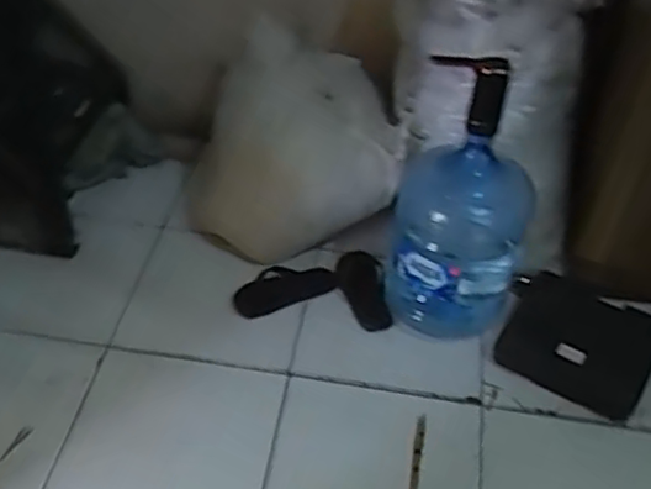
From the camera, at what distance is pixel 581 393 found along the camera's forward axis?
4.960 feet

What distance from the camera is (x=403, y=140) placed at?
64.38 inches

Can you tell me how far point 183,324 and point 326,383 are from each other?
334 millimetres

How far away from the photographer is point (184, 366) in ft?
5.04

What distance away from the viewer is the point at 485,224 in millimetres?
1519

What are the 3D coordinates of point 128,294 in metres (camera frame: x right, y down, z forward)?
(-0.439, 0.111, 1.672)

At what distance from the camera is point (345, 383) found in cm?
151.9

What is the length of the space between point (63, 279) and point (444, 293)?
0.83 metres

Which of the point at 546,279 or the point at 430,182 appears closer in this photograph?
the point at 430,182

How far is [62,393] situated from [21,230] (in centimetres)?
40.7

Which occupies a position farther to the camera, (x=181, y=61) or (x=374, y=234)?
(x=181, y=61)

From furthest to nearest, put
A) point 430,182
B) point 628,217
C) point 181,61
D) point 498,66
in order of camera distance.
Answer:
point 181,61, point 628,217, point 430,182, point 498,66

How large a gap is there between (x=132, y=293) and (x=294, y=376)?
426mm

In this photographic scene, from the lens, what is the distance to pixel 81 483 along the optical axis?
1324 mm

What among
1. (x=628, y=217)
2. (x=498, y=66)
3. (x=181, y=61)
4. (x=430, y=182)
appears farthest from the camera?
(x=181, y=61)

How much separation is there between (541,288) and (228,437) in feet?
2.48

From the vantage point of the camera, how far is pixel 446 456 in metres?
1.43

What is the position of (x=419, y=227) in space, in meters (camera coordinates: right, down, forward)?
(0.184, -0.031, 1.518)

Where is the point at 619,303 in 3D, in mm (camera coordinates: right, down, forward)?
(642, 130, 1700)

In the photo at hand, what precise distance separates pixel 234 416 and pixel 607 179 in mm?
919

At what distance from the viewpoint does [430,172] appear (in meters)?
1.49

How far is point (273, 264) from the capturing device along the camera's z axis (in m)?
1.70

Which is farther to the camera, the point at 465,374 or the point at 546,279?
the point at 546,279
